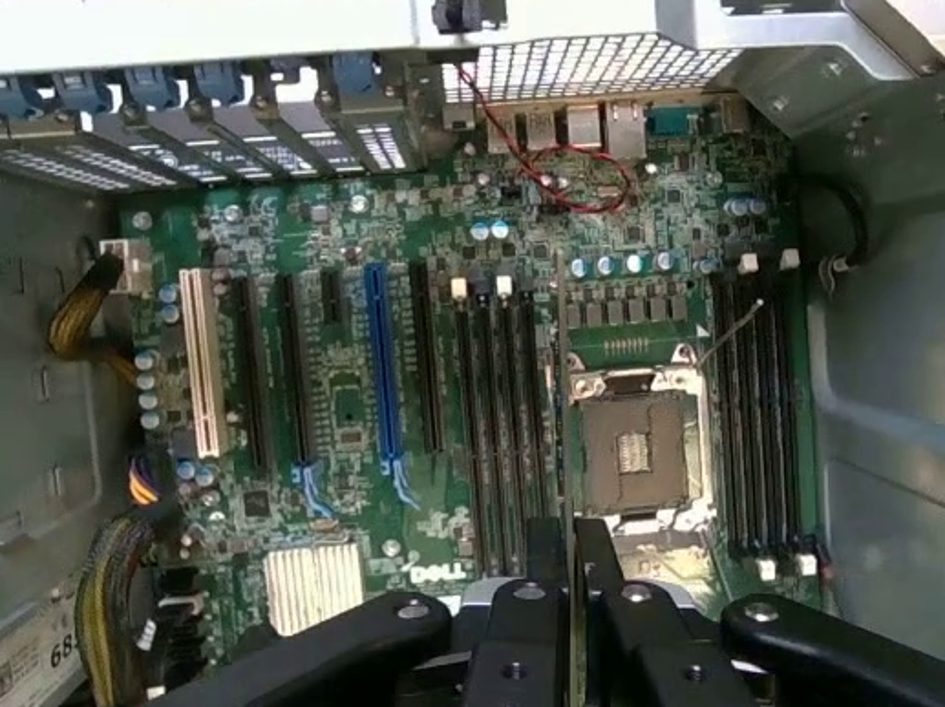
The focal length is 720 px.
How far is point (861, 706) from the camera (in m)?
0.089
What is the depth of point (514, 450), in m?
0.347
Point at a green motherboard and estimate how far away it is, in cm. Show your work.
Location: (392, 338)
Edge pixels: (142, 414), (804, 349)
Apparent span = √((804 - 142)² + (414 - 349)²) = 665 px
Physical span ≈ 31.7 cm
Distance from the camera = focal length · physical span / apparent span = 720 · 31.7 / 665 = 34.3 cm
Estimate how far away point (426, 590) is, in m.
0.350
